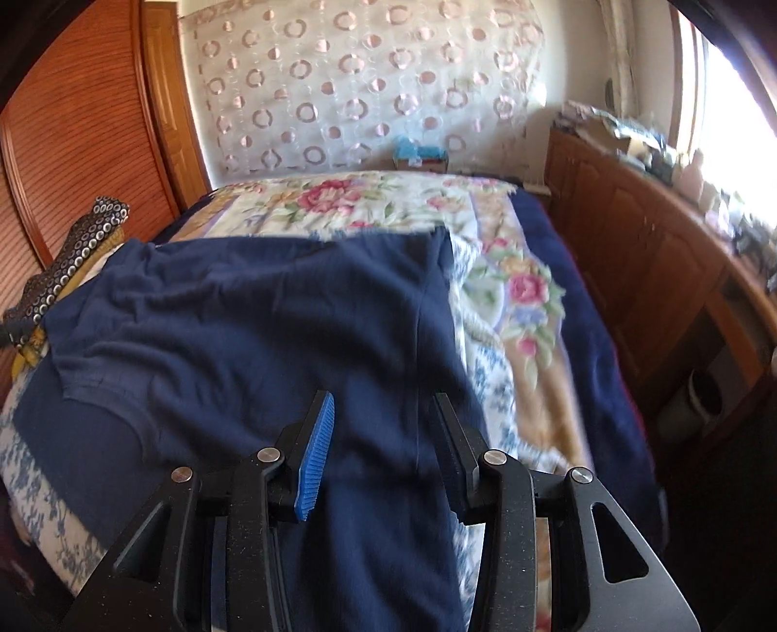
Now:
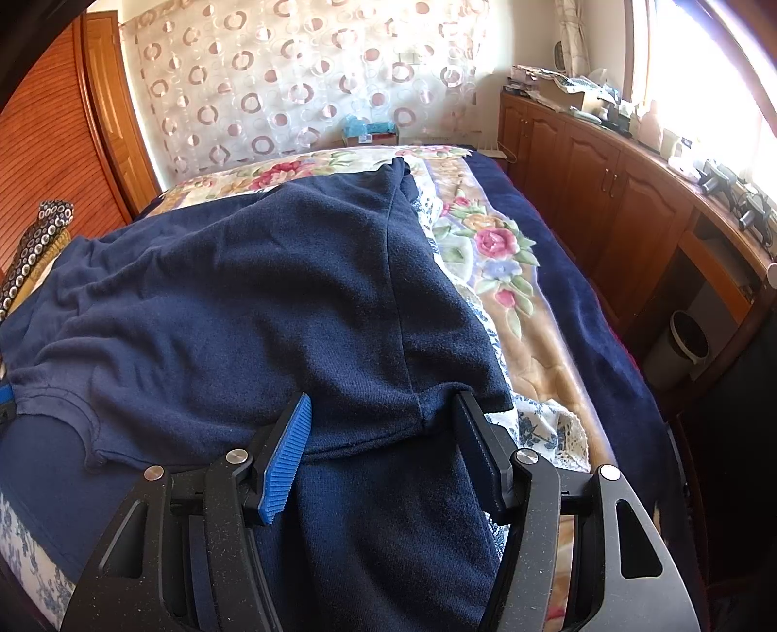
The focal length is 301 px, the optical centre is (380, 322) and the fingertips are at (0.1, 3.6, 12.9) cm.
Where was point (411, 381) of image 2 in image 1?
[418, 435]
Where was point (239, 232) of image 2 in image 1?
[297, 285]
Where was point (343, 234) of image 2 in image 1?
[384, 306]
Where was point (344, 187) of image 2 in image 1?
[390, 254]
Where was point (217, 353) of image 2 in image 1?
[272, 390]
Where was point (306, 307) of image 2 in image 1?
[347, 363]
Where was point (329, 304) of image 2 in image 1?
[366, 367]
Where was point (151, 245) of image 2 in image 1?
[211, 272]
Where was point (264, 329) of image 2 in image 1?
[312, 376]
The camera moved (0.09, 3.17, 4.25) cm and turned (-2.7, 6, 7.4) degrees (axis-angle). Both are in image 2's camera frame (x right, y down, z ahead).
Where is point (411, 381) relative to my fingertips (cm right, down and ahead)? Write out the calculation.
In image 1: (418, 435)
Lens distortion: too large to triangulate
Depth ≈ 11.4 cm
Right of the camera = (x − centre x) × depth ÷ focal length = (411 − 380) × 11.4 ÷ 301 = 1.2 cm
Down from the camera = (y − centre y) × depth ÷ focal length = (381 − 322) × 11.4 ÷ 301 = 2.2 cm
Offset = (right, down, depth) − fingertips = (1.2, 2.2, 11.4) − (0.1, 3.6, 12.9) = (1.1, -1.4, -1.5) cm
Is that point where the fingertips would close? maybe
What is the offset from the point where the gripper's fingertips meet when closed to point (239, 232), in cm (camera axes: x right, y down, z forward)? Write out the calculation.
In image 1: (297, 285)
Lens distortion: too large to triangulate
Depth ≈ 16.8 cm
Right of the camera ≈ -8.8 cm
Down from the camera ≈ -5.7 cm
Offset = (right, down, depth) − fingertips = (-8.8, -5.7, 16.8) − (0.1, 3.6, 12.9) = (-8.9, -9.3, 3.9) cm
Is that point where the fingertips would close? no
